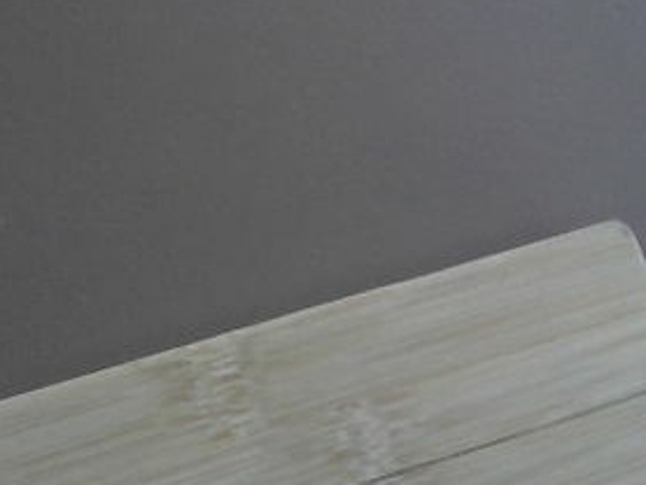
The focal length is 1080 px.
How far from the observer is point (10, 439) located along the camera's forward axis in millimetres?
187

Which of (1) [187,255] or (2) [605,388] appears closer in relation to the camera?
(2) [605,388]

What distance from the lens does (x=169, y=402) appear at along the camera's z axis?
0.191 m

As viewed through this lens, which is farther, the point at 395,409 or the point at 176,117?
the point at 176,117

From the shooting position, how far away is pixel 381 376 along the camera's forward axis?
195 millimetres

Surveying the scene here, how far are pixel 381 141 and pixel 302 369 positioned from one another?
0.059 m

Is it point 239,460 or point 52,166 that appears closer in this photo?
point 239,460

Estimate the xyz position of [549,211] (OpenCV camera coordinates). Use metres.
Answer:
(0.048, -0.007, 0.227)

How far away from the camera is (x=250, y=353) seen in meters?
0.195

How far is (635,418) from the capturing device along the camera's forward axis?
0.196m

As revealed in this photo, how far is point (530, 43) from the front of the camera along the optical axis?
0.241 meters

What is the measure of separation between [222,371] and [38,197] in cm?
5.7

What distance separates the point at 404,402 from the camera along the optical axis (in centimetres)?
19.4

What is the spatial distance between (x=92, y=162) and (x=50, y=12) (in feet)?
0.117

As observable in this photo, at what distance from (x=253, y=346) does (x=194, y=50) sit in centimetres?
7.2

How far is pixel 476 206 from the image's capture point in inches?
8.92

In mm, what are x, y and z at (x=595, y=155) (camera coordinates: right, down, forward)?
(59, -19, 233)

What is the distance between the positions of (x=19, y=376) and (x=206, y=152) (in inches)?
2.30

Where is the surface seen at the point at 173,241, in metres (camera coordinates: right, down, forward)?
(-0.030, 0.000, 0.219)

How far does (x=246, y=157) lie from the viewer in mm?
226

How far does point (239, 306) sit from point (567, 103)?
0.085 meters
